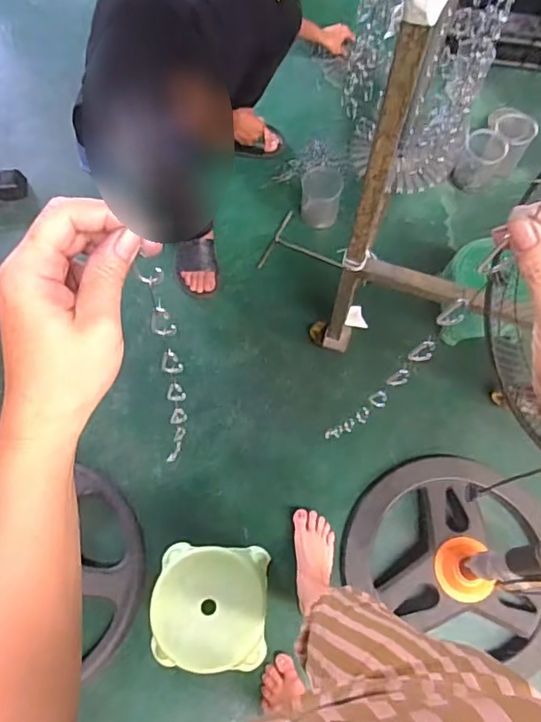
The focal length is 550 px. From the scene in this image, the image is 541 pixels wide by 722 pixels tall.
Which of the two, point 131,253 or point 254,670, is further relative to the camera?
point 254,670

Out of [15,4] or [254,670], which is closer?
[254,670]

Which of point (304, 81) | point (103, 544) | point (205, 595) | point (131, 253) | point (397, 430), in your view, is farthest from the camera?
point (304, 81)

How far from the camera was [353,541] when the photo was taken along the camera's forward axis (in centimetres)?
119.0

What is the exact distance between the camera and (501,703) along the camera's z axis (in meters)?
0.25

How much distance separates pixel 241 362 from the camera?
1354mm

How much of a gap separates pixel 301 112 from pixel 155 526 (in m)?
1.23

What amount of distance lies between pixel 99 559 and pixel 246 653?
35.3 centimetres

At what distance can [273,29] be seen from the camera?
1.11 m

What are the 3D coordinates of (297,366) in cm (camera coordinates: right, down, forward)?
(6.5, 1.3, 131.5)

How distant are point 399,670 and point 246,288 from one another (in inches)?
40.12

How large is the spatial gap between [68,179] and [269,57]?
0.68m

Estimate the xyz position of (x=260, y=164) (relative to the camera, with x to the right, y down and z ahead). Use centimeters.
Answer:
(-2.7, -55.0, 153.5)

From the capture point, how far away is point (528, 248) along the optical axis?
26.9 centimetres

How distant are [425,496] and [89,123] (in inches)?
43.55

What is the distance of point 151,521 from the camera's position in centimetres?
123.4

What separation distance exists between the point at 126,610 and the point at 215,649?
0.744 feet

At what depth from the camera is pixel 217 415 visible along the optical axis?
4.306 feet

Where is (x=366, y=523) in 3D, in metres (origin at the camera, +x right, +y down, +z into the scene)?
(0.210, 0.356, 1.205)

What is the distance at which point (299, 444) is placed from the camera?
1.26 metres

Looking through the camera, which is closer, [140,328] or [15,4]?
[140,328]

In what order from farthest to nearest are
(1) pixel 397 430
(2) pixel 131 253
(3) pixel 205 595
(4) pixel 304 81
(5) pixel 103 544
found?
(4) pixel 304 81
(1) pixel 397 430
(5) pixel 103 544
(3) pixel 205 595
(2) pixel 131 253

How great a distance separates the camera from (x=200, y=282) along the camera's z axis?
139.6 centimetres
